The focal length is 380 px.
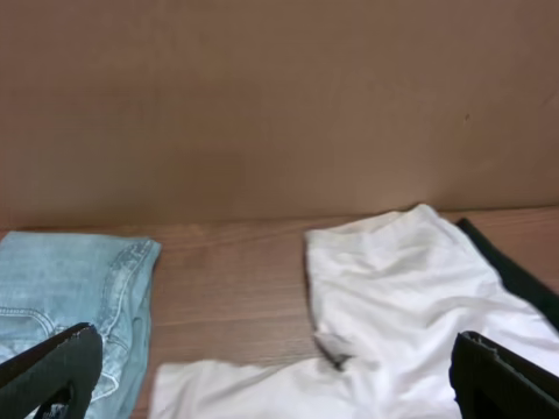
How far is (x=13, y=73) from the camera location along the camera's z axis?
33.2cm

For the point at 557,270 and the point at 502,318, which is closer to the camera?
the point at 502,318

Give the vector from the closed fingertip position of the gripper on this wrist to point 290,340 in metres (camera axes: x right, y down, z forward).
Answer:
(0.017, 0.152, 0.441)

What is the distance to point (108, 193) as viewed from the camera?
52.0 cm

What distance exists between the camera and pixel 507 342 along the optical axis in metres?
0.553

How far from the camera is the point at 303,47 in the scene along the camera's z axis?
0.340 meters

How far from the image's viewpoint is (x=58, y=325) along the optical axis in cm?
48.3

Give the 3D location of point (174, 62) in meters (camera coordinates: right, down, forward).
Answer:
(-0.095, -0.133, 0.340)

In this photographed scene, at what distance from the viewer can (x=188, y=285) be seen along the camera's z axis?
56.9 cm

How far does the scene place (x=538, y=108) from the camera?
456 millimetres

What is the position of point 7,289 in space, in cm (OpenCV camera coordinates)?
(-35.5, 10.4, 48.8)

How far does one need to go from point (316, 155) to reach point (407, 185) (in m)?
0.180

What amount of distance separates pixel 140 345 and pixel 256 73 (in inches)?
14.78

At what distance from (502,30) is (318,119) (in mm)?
192

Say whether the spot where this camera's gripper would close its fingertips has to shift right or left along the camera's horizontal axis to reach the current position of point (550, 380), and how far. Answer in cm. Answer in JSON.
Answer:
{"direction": "right", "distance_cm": 4.9}

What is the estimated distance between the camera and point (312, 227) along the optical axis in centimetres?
64.0

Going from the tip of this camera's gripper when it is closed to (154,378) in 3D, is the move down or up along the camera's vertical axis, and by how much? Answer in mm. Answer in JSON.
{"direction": "down", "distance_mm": 189}

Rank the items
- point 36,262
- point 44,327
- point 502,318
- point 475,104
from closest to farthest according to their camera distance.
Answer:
point 475,104
point 44,327
point 36,262
point 502,318

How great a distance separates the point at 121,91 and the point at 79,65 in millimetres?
42

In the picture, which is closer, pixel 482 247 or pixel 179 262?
pixel 179 262

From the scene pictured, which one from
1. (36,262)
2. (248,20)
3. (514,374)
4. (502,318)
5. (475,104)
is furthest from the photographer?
(502,318)

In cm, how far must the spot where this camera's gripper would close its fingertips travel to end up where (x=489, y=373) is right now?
4.8

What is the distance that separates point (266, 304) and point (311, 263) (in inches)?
3.78

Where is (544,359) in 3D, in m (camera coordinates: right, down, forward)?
(0.384, 0.217, 0.542)

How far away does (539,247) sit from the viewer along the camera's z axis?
0.654 metres

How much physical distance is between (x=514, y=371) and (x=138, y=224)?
1.982 feet

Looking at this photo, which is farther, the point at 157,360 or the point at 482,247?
the point at 482,247
